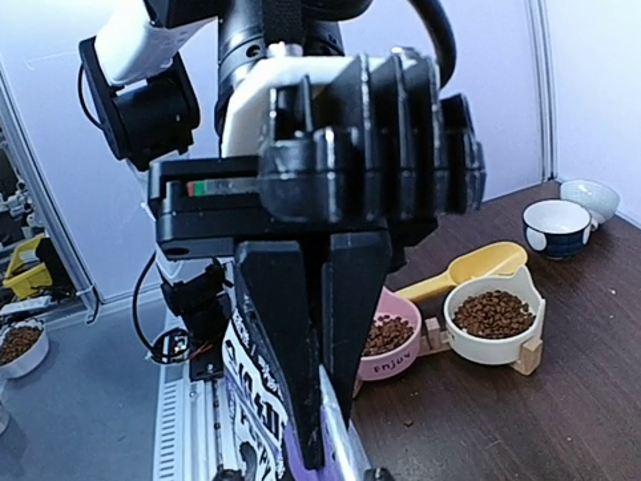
Q1. Which is at a greater distance from the camera, point (548, 457) or point (232, 300)?
A: point (232, 300) B: point (548, 457)
A1. A

Q2. Which object has the greater depth, point (419, 456) or point (301, 291)?
A: point (301, 291) B: point (419, 456)
A2. B

Q3. Please report the distance between the lens and point (83, 221).
A: 390 mm B: 755 mm
A3. B

Q4. How much distance separates the camera from point (418, 31)?
A: 752 mm B: 1090 mm
A4. A

Q5. how far away is point (209, 343) from the camera in this shot
A: 384 mm B: 643 mm
A5. B

